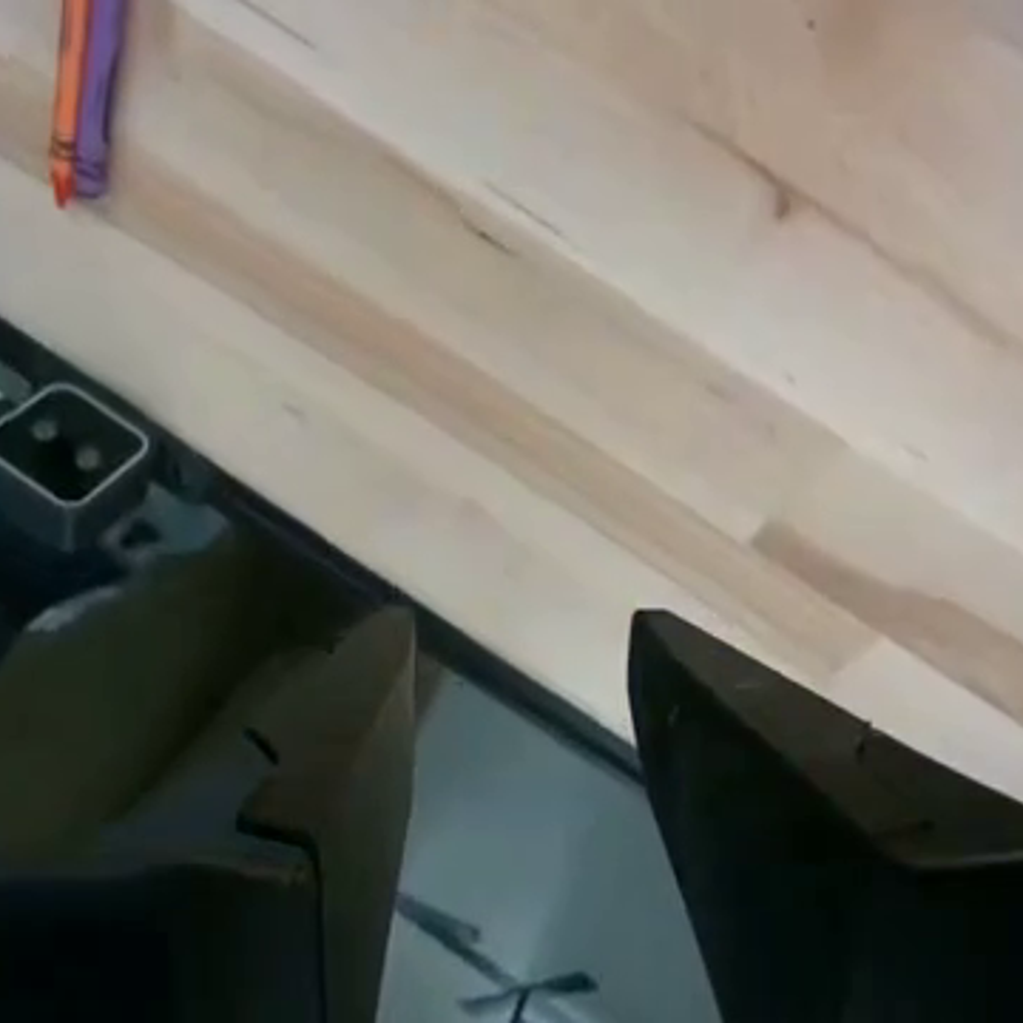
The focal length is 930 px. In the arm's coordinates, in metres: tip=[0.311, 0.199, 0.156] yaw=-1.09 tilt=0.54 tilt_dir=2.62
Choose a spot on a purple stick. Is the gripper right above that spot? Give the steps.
Purple stick: pixel (95, 69)
Spot straight below the gripper: (796, 235)
Error right in the image: about -0.199 m
Error up in the image: about 0.023 m
Image right, in the arm's axes = (cos(yaw), sin(yaw)) = (cos(-1.09), sin(-1.09)) = (0.462, -0.887)
Image up, in the arm's axes = (-sin(yaw), cos(yaw)) = (0.887, 0.462)
Move = error right * image right + error up * image up = -0.199 * (0.462, -0.887) + 0.023 * (0.887, 0.462) = (-0.072, 0.187) m
Target = tip + move = (0.311, 0.199) + (-0.072, 0.187) = (0.239, 0.386) m
Length of the move = sqrt((-0.072)^2 + 0.187^2) = 0.200 m
Lined up (within 0.02 m)? 0.200 >= 0.02, so no
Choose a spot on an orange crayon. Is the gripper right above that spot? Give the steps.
Orange crayon: pixel (61, 160)
Spot straight below the gripper: (796, 235)
Error right in the image: about -0.219 m
Error up in the image: about -0.005 m (measured in the arm's xy plane; from this camera angle, the point appears above the landing spot)
Image right, in the arm's axes = (cos(yaw), sin(yaw)) = (cos(-1.09), sin(-1.09)) = (0.462, -0.887)
Image up, in the arm's axes = (-sin(yaw), cos(yaw)) = (0.887, 0.462)
Move = error right * image right + error up * image up = -0.219 * (0.462, -0.887) + (-0.005) * (0.887, 0.462) = (-0.106, 0.192) m
Target = tip + move = (0.311, 0.199) + (-0.106, 0.192) = (0.205, 0.391) m
Length of the move = sqrt((-0.106)^2 + 0.192^2) = 0.219 m
Lined up (within 0.02 m)? 0.219 >= 0.02, so no
